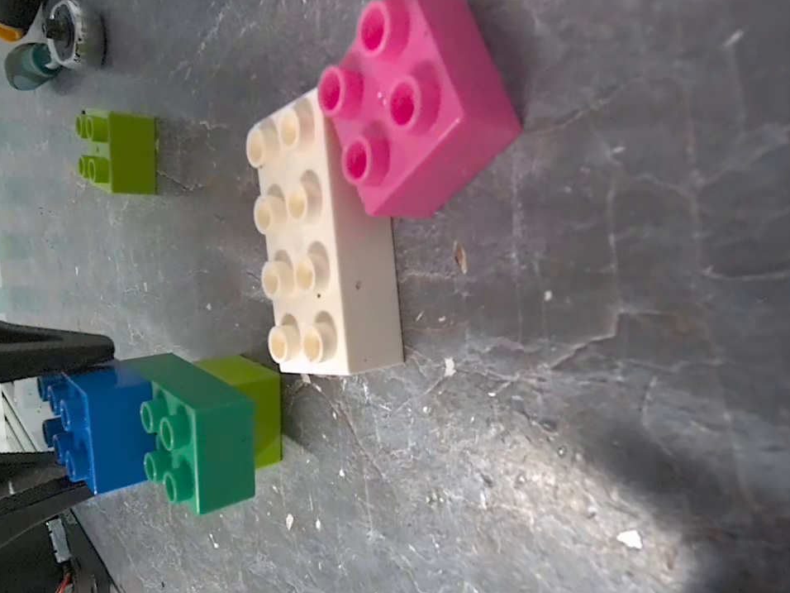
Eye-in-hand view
Q: Determine whether the pink square brick is wider than 2 centimeters. True or false?
A: true
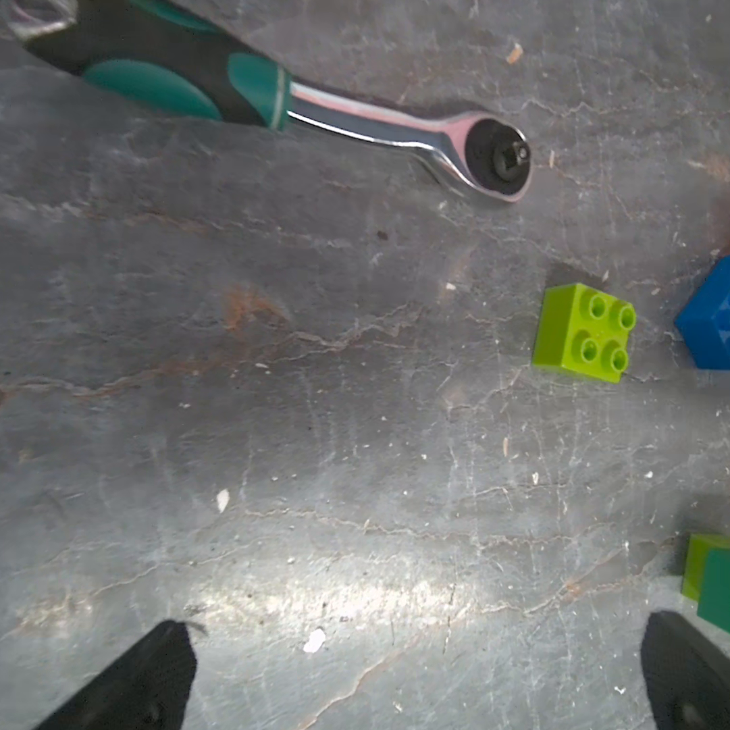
Q: Determine whether the lime brick at (587, 322) is wider than 2 centimeters. True or false?
A: true
